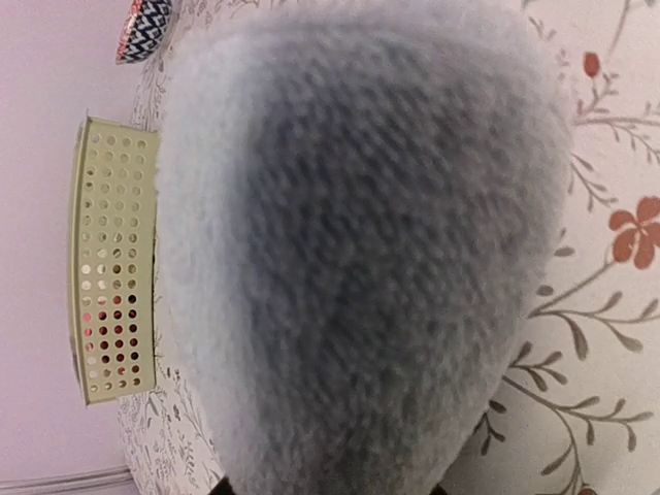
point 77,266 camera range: 10.2 in.
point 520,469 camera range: 3.2 in.
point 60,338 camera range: 17.9 in.
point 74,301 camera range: 10.2 in.
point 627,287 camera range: 2.6 in.
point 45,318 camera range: 17.1 in.
